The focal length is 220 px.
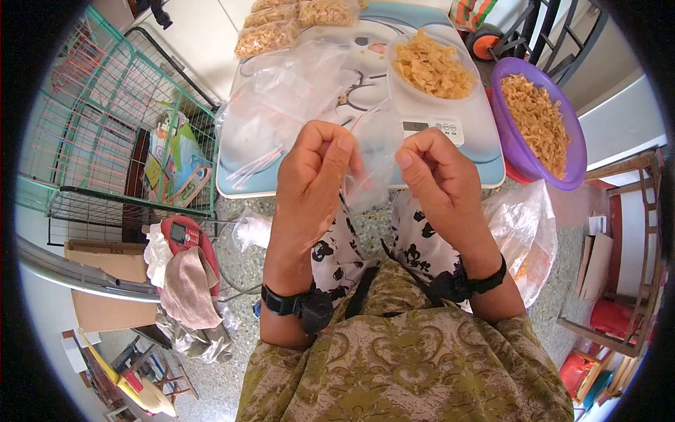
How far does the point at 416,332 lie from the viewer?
240mm

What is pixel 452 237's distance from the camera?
19.2 cm

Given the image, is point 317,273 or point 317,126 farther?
point 317,273

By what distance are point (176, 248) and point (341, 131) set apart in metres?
0.575

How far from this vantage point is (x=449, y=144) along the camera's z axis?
0.165 m

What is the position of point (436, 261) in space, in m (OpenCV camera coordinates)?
(0.179, 0.101, 0.397)

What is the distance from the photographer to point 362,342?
0.230 meters

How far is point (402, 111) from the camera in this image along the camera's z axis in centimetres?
34.6

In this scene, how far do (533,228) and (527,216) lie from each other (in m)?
0.041

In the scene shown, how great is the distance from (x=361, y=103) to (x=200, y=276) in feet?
1.846

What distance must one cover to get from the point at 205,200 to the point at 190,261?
0.620 metres

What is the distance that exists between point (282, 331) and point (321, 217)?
17.7 cm

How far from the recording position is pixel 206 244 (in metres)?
0.469

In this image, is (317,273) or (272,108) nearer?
(272,108)

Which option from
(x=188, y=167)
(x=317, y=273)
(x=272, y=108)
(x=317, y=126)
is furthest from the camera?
(x=188, y=167)

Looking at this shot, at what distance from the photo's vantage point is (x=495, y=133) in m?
0.355

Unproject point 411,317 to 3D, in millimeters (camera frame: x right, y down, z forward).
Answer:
(89, 147, 264)

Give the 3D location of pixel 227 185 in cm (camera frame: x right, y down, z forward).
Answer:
(-23.2, -5.0, 37.7)

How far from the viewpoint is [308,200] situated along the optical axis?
0.178 meters

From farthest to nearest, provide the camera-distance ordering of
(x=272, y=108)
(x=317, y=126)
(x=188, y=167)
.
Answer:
1. (x=188, y=167)
2. (x=272, y=108)
3. (x=317, y=126)

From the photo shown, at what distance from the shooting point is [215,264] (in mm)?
461

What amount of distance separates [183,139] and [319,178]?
111.6 cm

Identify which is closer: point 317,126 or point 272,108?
point 317,126
